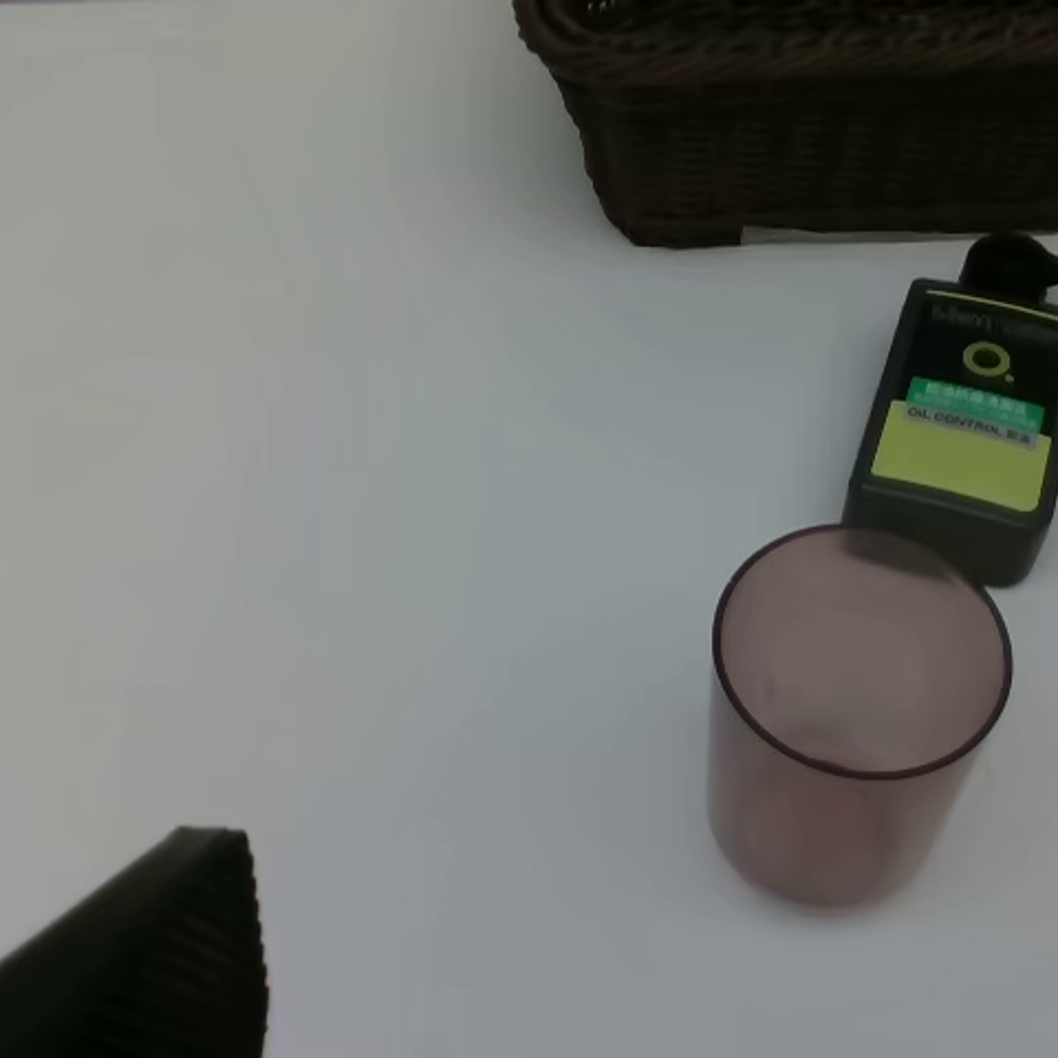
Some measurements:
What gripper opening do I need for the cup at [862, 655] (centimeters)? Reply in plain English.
The span of the cup at [862, 655] from edge to edge is 6.3 centimeters.

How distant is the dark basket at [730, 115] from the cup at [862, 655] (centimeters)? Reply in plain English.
In the real scene, the cup at [862, 655] and the dark basket at [730, 115] are separated by 21.6 centimeters, point to point.

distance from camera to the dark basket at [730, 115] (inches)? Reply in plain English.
From where the picture was taken, the dark basket at [730, 115] is about 18.7 inches away.

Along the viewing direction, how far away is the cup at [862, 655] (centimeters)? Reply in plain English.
The distance from the camera to the cup at [862, 655] is 36.1 centimeters.

